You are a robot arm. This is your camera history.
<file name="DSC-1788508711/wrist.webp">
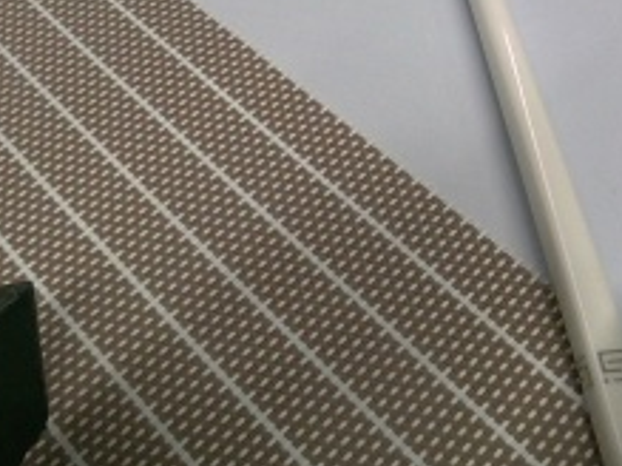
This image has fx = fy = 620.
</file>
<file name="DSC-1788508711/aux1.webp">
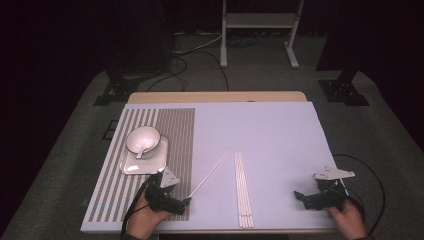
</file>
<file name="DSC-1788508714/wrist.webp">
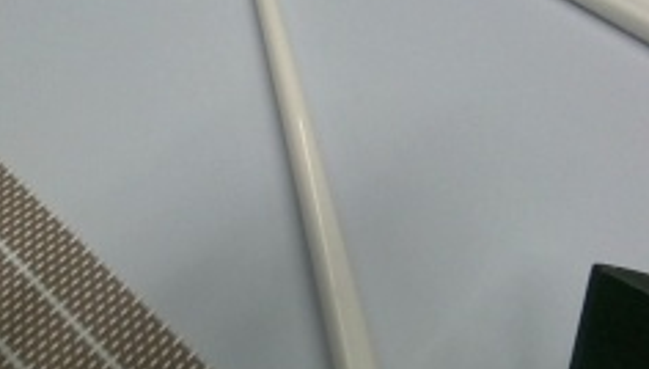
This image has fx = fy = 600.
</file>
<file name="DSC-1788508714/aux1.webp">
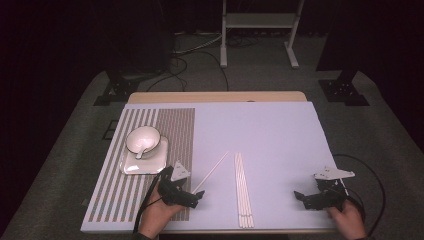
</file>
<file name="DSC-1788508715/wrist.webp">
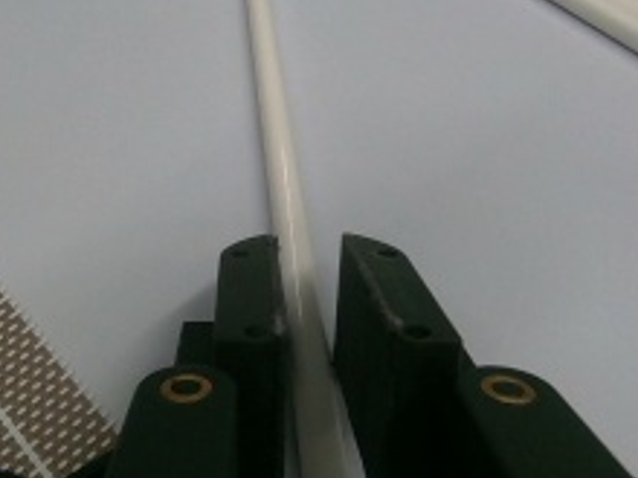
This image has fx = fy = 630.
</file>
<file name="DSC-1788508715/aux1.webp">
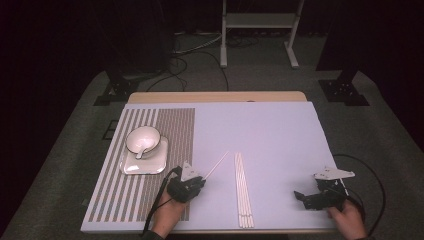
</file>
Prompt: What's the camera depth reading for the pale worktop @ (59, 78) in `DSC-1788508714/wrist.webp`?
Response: 0.143 metres

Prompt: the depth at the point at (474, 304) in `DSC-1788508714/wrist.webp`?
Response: 0.127 metres

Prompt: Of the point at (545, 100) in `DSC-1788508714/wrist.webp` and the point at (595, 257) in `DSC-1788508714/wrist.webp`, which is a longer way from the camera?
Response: The point at (545, 100) in `DSC-1788508714/wrist.webp`

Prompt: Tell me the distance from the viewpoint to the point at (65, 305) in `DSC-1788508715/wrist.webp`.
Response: 0.112 metres

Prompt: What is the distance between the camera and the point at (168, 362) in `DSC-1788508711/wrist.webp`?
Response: 0.102 metres

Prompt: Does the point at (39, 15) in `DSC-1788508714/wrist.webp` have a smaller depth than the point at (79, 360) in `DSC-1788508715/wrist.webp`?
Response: No

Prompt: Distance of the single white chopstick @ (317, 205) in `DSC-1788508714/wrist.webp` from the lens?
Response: 0.132 metres

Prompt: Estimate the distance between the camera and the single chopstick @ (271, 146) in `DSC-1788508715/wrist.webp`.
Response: 0.134 metres

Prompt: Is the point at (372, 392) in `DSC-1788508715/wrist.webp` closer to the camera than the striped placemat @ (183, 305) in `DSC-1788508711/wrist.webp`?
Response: Yes

